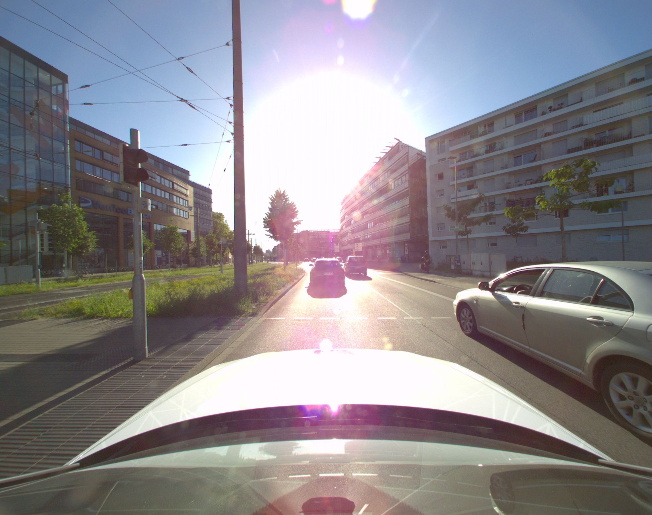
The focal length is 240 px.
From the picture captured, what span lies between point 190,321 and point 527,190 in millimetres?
41092

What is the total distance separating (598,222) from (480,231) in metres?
11.8

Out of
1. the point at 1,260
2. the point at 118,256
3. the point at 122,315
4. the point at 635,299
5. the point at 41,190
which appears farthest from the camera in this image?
the point at 118,256

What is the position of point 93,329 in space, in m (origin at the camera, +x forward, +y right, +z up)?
(5.45, -5.30, -1.61)

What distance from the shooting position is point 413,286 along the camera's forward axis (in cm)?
1285

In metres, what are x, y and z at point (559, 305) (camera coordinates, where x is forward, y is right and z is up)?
(2.81, 2.63, -0.56)

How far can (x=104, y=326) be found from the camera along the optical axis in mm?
5718

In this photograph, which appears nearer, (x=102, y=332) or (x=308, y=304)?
(x=102, y=332)

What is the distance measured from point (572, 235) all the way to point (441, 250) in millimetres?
15810

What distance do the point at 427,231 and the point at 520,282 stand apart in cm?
4599

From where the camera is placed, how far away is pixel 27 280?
1568 centimetres

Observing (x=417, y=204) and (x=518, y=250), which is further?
(x=417, y=204)

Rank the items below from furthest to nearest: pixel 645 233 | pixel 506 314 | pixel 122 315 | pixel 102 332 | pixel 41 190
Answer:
pixel 41 190 → pixel 645 233 → pixel 122 315 → pixel 102 332 → pixel 506 314

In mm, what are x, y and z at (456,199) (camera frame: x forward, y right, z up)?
(38000, 19694, 8645)

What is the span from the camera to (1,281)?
14.5 m

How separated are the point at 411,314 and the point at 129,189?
6.43 metres

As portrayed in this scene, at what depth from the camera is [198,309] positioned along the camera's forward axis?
262 inches

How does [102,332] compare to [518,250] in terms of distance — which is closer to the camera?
[102,332]

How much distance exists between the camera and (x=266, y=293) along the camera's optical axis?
9018 mm

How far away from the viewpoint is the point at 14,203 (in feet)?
104

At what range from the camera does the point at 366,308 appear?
24.6 ft

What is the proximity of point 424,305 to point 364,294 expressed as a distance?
2.77 metres

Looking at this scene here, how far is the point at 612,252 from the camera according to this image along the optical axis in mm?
27174
